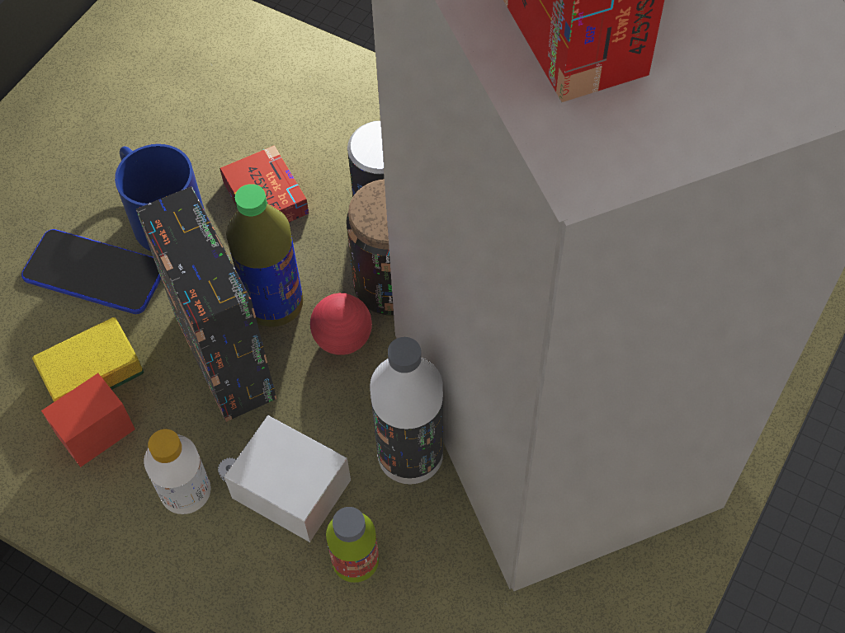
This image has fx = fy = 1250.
(1) What is the distance between the camera and the sponge seen at [89, 359], in feet?
Solution: approximately 4.4 feet
(2) What's the depth to the box seen at [209, 302], in feet?
Solution: approximately 3.8 feet
(3) Camera-to-block seen at [88, 419] range, in feet?
Solution: approximately 4.1 feet
(4) What's the depth to the surface at [358, 554], in feet?
Solution: approximately 3.8 feet
(5) Tell me the distance from the camera to the surface at [296, 490]. Use feet.
Solution: approximately 4.0 feet
(6) Find the distance between the surface at [465, 490] and the camera. Use feet.
Solution: approximately 4.2 feet
